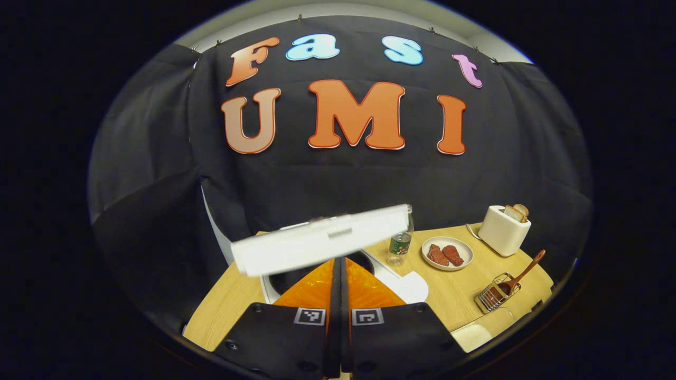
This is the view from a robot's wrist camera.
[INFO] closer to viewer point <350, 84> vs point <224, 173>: point <350, 84>
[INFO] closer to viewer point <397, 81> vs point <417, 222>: point <397, 81>
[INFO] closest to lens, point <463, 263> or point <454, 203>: point <463, 263>
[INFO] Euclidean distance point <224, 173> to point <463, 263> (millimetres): 1138
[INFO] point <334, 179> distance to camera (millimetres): 659
